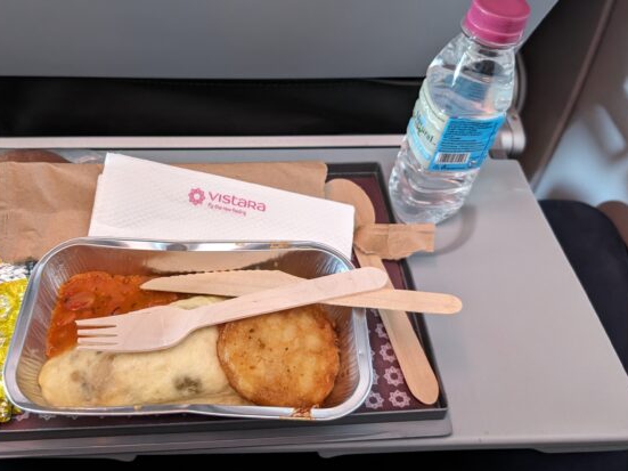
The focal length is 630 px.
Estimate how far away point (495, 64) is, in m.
0.320
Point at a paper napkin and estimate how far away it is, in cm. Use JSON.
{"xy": [209, 208], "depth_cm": 34.9}
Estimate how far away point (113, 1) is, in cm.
34.2
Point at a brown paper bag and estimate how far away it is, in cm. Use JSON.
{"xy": [73, 191], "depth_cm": 35.6}
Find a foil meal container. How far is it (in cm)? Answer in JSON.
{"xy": [168, 266], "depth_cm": 33.0}
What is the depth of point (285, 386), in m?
0.293
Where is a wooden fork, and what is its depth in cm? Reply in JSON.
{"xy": [215, 314], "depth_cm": 30.1}
